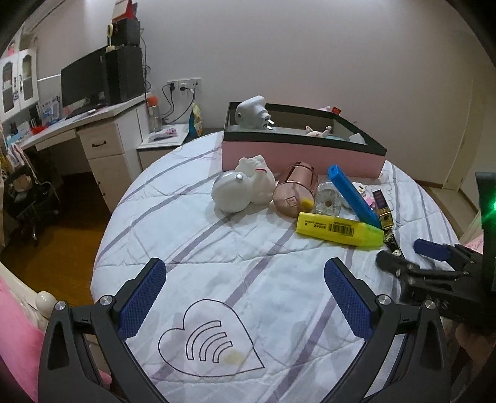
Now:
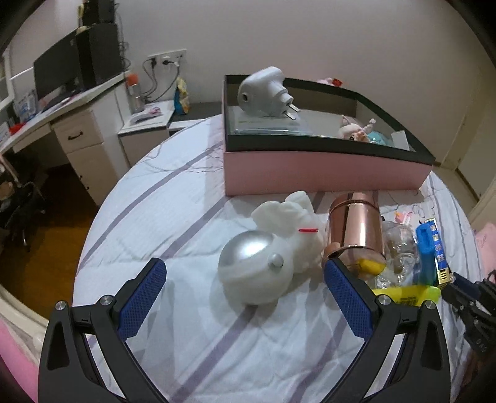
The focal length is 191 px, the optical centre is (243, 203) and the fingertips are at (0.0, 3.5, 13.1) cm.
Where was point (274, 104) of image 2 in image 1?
[257, 119]
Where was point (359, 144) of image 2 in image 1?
[314, 138]
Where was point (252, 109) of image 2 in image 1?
[244, 124]
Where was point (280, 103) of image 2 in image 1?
[261, 119]
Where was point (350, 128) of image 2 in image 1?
[311, 133]
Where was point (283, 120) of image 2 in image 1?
[264, 130]
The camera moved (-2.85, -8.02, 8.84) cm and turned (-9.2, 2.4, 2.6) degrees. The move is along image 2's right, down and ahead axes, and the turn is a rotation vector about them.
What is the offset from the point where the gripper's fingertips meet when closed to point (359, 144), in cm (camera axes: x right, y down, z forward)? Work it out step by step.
Match in image 1: (314, 138)
Lens distortion: too large to triangulate
Depth ≈ 13.8 cm
Right of the camera ≈ 10.1 cm
Down from the camera ≈ -5.2 cm
From the fingertips = (right, down, depth) − fingertips = (10.1, -5.2, 13.8) − (0.0, 3.5, 13.1) = (10.1, -8.7, 0.7) cm
Would the fingertips close on that exact spot? no
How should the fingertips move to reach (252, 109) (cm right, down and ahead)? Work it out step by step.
Match in image 1: (244, 124)
Lens distortion: small
With the camera's turn undone = (244, 124) rotated by (9.2, -2.4, -2.6) degrees = (231, 85)
Parallax in y = 85 − 109 = -24 px
Pixels from centre = 85 − 203 = -118 px
Depth = (focal length × move down − pixels from centre × move ahead) ÷ parallax = (191 × (-8.02) − (-118) × 8.84) ÷ (-24) = (-1531.82 − (-1043.12)) ÷ (-24) = -488.7 ÷ (-24) = 20.4 cm
Right of the camera ≈ 1.1 cm
Down from the camera ≈ -11.0 cm
From the fingertips = (right, down, depth) − fingertips = (1.1, -11.0, 20.4) − (0.0, 3.5, 13.1) = (1.1, -14.5, 7.3) cm
Would the fingertips close on that exact spot? no
